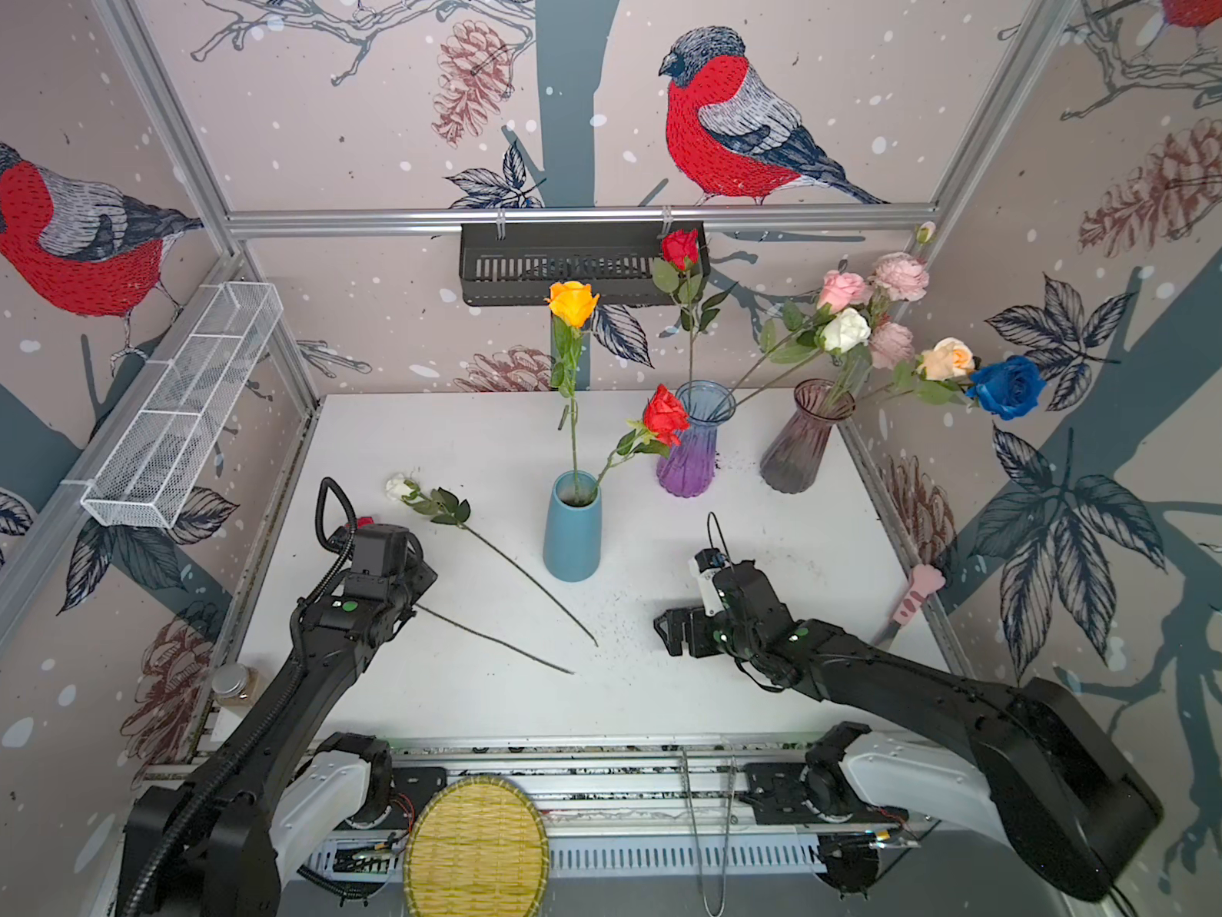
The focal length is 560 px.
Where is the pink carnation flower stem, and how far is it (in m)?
(891, 344), 0.863 m
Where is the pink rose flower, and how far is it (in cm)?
(839, 291), 77.5 cm
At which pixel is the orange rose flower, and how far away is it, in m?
(569, 303), 0.733 m
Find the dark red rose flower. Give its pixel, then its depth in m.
(677, 271), 0.869 m
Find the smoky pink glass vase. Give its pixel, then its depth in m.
(792, 456), 1.014 m
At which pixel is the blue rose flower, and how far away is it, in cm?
(1009, 388), 64.2 cm
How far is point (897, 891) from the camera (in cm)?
68.2
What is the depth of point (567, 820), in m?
0.731
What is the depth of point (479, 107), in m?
0.865
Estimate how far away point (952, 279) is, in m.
0.946
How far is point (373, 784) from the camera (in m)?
0.656
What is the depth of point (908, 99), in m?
0.849
